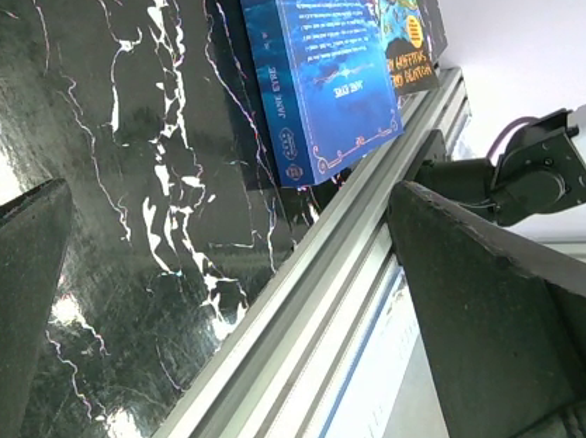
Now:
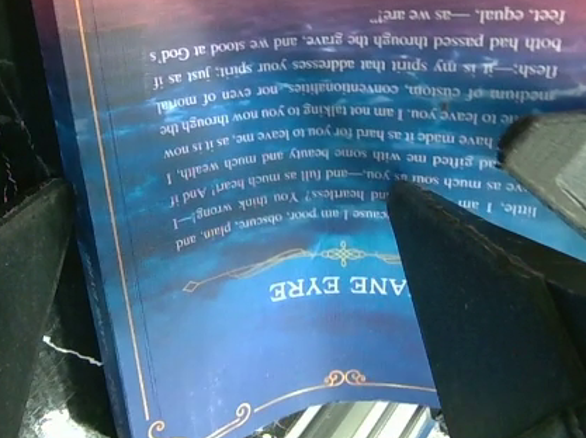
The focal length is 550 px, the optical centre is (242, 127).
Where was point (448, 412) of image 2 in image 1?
on the gripper
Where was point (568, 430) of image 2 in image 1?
on the gripper
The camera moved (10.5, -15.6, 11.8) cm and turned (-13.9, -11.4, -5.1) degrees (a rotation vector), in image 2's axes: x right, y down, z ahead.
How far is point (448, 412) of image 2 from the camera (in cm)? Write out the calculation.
In image 1: it moves with the camera, so can't triangulate
Depth ~ 11.4 cm
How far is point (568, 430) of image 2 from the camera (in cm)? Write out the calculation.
In image 1: it moves with the camera, so can't triangulate
Depth ~ 7.5 cm
